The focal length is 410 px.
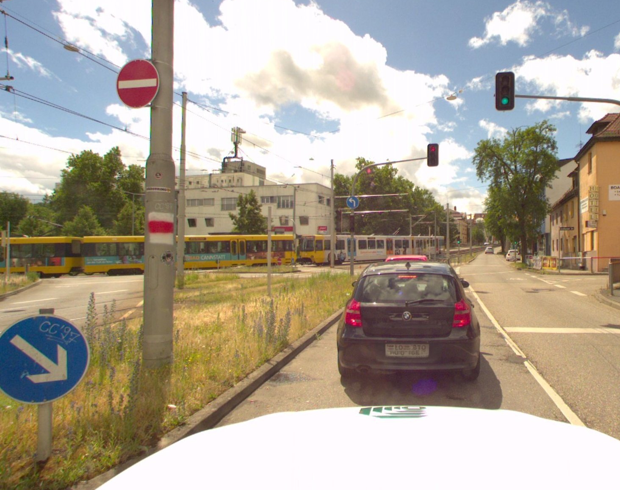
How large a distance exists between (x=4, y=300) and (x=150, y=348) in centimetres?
1522

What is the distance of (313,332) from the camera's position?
24.3 feet

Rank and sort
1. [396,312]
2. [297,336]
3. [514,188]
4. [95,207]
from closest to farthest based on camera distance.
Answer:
[396,312], [297,336], [514,188], [95,207]

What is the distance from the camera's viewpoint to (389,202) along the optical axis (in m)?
71.3

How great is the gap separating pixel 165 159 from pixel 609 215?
27.0m

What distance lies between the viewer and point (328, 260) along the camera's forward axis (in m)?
46.1

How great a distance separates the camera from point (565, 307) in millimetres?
9925

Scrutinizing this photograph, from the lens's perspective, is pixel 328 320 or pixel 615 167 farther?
pixel 615 167

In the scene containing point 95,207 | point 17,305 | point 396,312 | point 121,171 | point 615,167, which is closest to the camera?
point 396,312

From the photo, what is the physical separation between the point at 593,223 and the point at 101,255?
38.5m

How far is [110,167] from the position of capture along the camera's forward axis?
7885 centimetres

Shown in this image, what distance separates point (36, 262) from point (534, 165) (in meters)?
42.0

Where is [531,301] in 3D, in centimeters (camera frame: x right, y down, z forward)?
(672, 169, 1138)

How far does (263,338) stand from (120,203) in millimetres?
75151

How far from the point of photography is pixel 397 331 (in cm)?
433

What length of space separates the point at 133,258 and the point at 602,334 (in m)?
38.7

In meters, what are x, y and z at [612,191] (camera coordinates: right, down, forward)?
(19.10, -3.35, 22.91)

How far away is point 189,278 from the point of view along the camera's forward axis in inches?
889

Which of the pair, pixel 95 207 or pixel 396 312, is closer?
pixel 396 312

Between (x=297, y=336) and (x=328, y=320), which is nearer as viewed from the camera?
(x=297, y=336)

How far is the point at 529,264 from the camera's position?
29428mm

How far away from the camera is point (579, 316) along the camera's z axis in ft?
27.8

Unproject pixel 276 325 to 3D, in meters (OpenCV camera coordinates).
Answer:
(-0.47, 1.28, 6.77)
